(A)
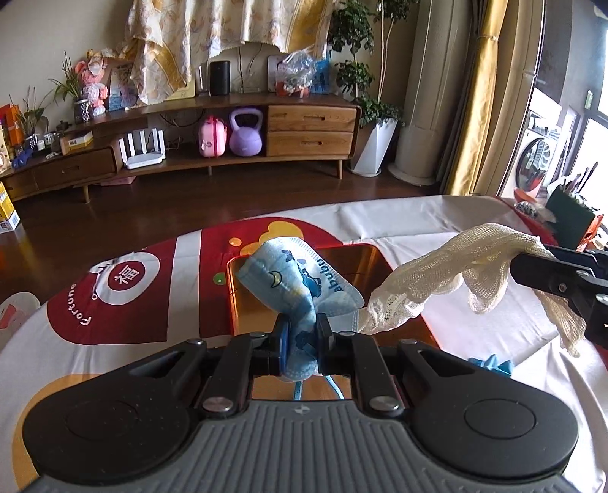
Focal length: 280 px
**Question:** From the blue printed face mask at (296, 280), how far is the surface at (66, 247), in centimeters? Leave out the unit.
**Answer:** 144.7

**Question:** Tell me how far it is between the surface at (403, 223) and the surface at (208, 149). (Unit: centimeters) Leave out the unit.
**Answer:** 121.9

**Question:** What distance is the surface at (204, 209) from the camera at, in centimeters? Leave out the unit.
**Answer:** 134.7

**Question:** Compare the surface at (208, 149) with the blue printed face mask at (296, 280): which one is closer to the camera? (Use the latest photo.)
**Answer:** blue printed face mask at (296, 280)

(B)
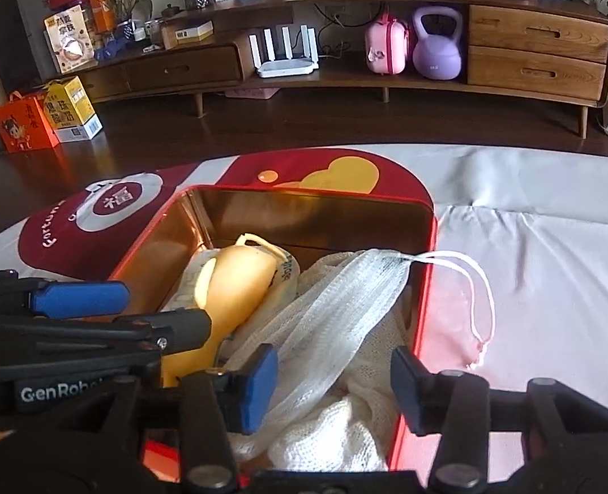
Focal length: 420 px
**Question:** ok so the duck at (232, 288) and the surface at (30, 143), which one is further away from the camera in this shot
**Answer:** surface at (30, 143)

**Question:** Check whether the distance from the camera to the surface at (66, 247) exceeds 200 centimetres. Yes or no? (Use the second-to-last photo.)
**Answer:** No

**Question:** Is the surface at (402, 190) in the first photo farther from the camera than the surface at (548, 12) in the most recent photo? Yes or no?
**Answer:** Yes

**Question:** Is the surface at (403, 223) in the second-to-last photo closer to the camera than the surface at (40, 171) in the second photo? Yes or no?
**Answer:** Yes

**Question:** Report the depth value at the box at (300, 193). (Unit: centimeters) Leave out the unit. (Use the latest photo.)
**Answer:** 27.9

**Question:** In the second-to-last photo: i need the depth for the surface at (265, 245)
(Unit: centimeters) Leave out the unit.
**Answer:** 16.4

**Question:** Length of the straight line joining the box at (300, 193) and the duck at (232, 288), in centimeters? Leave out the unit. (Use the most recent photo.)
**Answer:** 7.9

